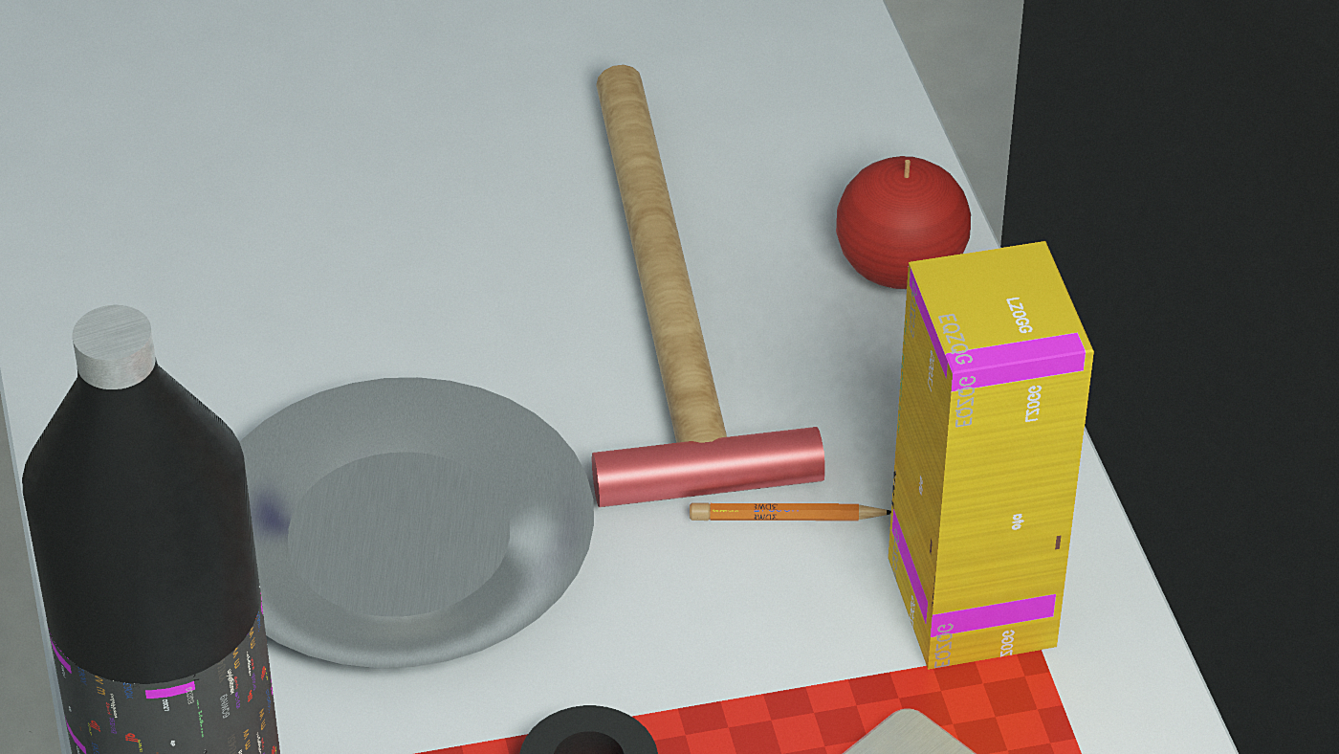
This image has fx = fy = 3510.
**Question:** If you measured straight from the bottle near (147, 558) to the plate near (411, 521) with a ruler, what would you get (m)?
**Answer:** 0.33 metres

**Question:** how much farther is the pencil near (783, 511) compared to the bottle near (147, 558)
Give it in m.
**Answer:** 0.32 metres

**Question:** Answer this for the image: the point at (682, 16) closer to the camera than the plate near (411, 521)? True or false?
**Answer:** False

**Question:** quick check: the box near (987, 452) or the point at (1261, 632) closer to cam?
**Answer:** The box near (987, 452)

